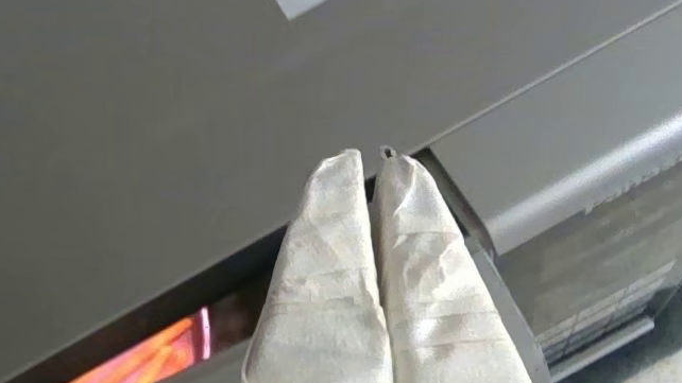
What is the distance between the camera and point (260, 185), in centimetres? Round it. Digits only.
16

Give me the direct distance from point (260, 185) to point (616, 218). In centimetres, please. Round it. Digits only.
9

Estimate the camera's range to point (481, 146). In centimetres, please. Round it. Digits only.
15

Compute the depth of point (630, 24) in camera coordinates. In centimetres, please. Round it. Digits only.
16

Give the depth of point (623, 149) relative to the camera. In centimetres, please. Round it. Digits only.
15

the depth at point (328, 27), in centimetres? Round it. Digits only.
18

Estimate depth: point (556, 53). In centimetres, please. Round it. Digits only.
16

